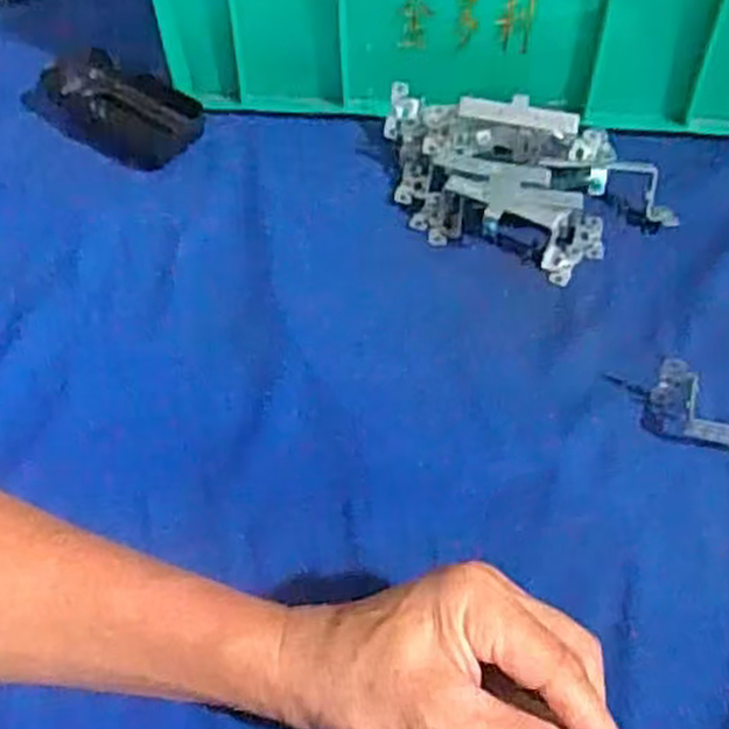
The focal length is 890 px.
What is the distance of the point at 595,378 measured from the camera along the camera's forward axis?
49.0cm

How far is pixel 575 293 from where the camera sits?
532mm

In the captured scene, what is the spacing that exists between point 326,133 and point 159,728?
1.341ft

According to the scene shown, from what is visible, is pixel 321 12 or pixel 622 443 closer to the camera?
pixel 622 443

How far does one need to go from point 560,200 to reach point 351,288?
0.445 ft

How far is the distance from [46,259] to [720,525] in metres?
0.398

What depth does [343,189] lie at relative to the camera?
58.8cm

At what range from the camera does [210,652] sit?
1.081ft

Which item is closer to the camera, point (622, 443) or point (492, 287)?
point (622, 443)

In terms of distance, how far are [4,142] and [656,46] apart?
41.6 centimetres

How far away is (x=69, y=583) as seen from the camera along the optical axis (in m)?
0.335

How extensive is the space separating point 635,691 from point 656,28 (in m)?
0.410

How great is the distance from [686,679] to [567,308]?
229mm

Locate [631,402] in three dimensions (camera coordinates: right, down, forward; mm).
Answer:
(144, 23, 476)

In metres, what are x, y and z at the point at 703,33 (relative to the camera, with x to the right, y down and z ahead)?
(0.210, -0.198, 0.585)

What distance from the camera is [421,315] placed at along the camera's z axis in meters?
0.529

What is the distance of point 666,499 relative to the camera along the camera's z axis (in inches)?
17.28

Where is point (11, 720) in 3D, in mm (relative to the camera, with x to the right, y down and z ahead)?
(-147, 148, 358)

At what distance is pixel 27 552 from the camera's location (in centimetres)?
33.7

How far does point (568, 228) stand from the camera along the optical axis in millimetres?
555
